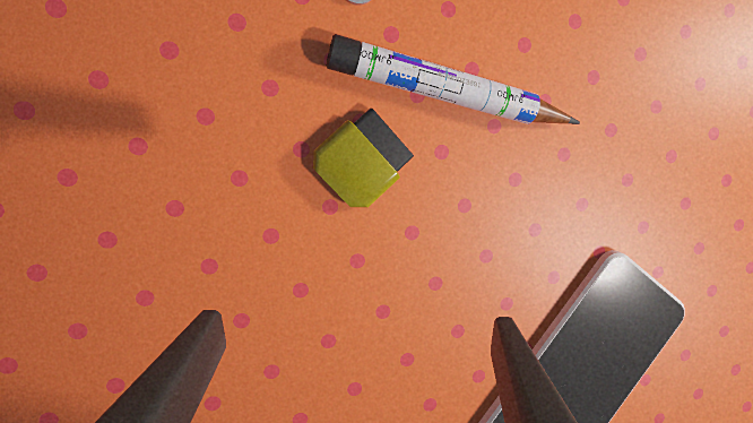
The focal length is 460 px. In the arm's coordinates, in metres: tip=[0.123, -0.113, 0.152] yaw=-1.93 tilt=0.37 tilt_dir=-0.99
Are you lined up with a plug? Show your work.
Plug: pixel (361, 160)
Where the gripper would land: (327, 220)
Gap right in the image ≈ 0.015 m
Gap up in the image ≈ 0.031 m
Image right, in the arm's axes = (cos(yaw), sin(yaw)) = (cos(-1.93), sin(-1.93)) = (-0.352, -0.936)
Image up, in the arm's axes = (-sin(yaw), cos(yaw)) = (0.936, -0.352)
Move = gap right × image right + gap up × image up = 0.015 × (-0.352, -0.936) + 0.031 × (0.936, -0.352) = (0.024, -0.025) m
Target = tip + move = (0.123, -0.113) + (0.024, -0.025) = (0.147, -0.138) m
Distance to move = √(0.024² + (-0.025)²) = 0.035 m
Lined up (within 0.02 m)? 0.035 ≥ 0.02, so no
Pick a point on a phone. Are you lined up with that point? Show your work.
Phone: pixel (591, 353)
Where the gripper would land: (327, 220)
Gap right in the image ≈ 0.152 m
Gap up in the image ≈ -0.082 m
Image right, in the arm's axes = (cos(yaw), sin(yaw)) = (cos(-1.93), sin(-1.93)) = (-0.352, -0.936)
Image up, in the arm's axes = (-sin(yaw), cos(yaw)) = (0.936, -0.352)
Move = gap right × image right + gap up × image up = 0.152 × (-0.352, -0.936) + (-0.082) × (0.936, -0.352) = (-0.130, -0.113) m
Target = tip + move = (0.123, -0.113) + (-0.130, -0.113) = (-0.007, -0.226) m
Distance to move = √((-0.130)² + (-0.113)²) = 0.172 m
Lined up (within 0.02 m)? 0.172 ≥ 0.02, so no
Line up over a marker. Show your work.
Marker: pixel (440, 83)
Where the gripper would land: (327, 220)
Gap right in the image ≈ 0.051 m
Gap up in the image ≈ 0.068 m
Image right, in the arm's axes = (cos(yaw), sin(yaw)) = (cos(-1.93), sin(-1.93)) = (-0.352, -0.936)
Image up, in the arm's axes = (-sin(yaw), cos(yaw)) = (0.936, -0.352)
Move = gap right × image right + gap up × image up = 0.051 × (-0.352, -0.936) + 0.068 × (0.936, -0.352) = (0.046, -0.072) m
Target = tip + move = (0.123, -0.113) + (0.046, -0.072) = (0.169, -0.185) m
Distance to move = √(0.046² + (-0.072)²) = 0.085 m
Lined up already (within 0.02 m)? 0.085 ≥ 0.02, so no
